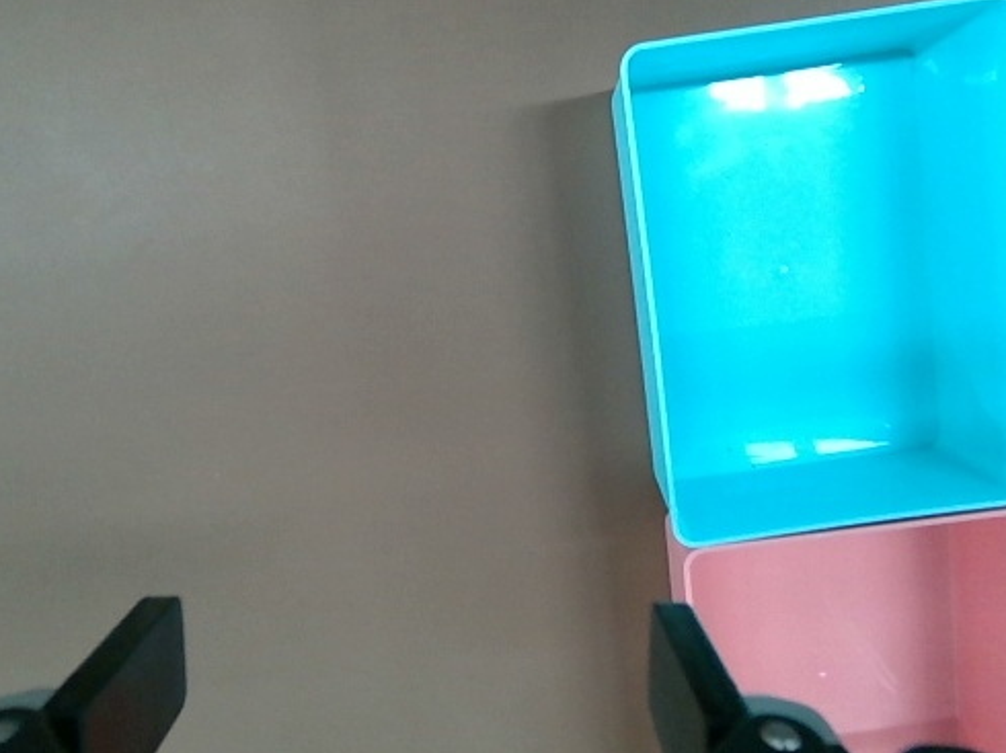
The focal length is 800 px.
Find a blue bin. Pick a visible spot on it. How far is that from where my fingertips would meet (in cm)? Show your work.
Where the fingertips would meet: pixel (425, 620), depth ~ 16.4 cm
Blue bin: pixel (826, 169), depth ~ 56.9 cm
Ahead = object depth - fingertip depth = 56.9 - 16.4 = 40.5 cm
Right of the fingertips ~ 26.2 cm
Down from the fingertips ~ -17.7 cm
Total distance = sqrt(ahead**2 + right**2 + down**2) = sqrt(40.5**2 + 26.2**2 + (-17.7)**2) = 51.4 cm
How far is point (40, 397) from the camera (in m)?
0.597
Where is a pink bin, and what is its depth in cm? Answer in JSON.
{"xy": [912, 630], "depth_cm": 60.2}
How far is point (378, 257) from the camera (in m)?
0.581
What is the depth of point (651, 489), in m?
0.602
